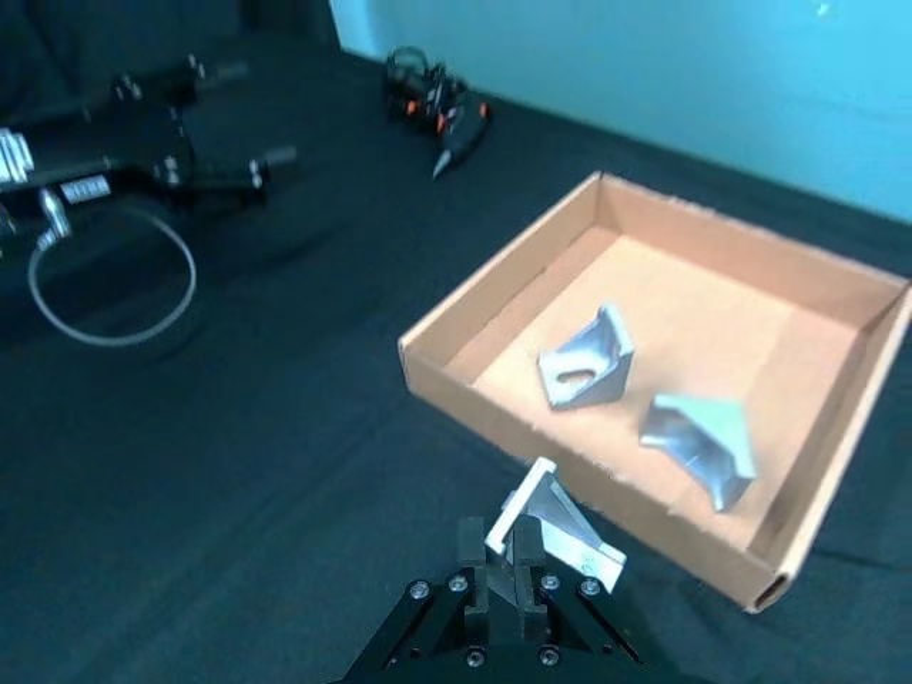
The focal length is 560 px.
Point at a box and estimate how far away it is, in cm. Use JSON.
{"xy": [745, 314], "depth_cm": 34.6}
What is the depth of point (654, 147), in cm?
48.3
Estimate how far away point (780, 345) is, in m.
0.33
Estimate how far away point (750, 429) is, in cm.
29.0
